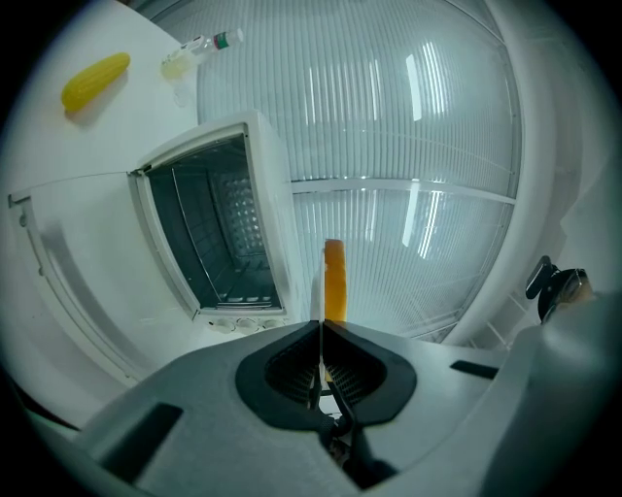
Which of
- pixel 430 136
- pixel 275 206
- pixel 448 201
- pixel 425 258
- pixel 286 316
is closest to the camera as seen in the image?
pixel 275 206

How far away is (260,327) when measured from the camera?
0.980ft

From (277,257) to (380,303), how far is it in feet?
2.257

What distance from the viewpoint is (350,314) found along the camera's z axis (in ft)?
2.407

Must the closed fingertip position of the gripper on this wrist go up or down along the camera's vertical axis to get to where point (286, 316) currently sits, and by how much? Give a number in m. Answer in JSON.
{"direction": "down", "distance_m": 0.087}

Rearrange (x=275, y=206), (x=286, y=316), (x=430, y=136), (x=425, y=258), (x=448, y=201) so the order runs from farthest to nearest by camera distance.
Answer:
(x=425, y=258) → (x=448, y=201) → (x=430, y=136) → (x=286, y=316) → (x=275, y=206)

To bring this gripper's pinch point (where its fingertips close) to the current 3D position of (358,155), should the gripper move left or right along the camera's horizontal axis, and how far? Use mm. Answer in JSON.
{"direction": "right", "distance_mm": 125}

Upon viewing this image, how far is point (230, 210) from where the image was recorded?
418 millimetres

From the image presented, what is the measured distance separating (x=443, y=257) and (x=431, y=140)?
1.773 ft

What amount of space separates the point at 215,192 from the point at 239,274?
0.849 ft

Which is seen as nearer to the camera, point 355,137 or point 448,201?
point 355,137

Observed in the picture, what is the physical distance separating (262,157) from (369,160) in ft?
1.231

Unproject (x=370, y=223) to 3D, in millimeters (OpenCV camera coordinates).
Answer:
(203, -91, 507)

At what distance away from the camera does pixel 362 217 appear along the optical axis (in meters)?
0.495

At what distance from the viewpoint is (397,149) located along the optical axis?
38.1cm

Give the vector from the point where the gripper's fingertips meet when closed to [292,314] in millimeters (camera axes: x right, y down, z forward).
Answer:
(-54, 80, 172)

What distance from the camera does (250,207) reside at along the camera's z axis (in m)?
0.417

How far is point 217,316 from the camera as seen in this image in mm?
287

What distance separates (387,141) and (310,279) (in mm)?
580

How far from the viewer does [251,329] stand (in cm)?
29.8

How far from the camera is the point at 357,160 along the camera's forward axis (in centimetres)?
40.2

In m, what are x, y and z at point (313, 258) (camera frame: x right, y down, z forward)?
(-0.005, 0.039, 0.567)

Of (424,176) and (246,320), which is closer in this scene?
(246,320)

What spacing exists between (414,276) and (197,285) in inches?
33.40

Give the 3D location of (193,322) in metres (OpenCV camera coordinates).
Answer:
(-0.315, 0.194, 0.294)

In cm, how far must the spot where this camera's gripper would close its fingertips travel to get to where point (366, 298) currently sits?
65.5

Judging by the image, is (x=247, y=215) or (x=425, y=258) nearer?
(x=247, y=215)
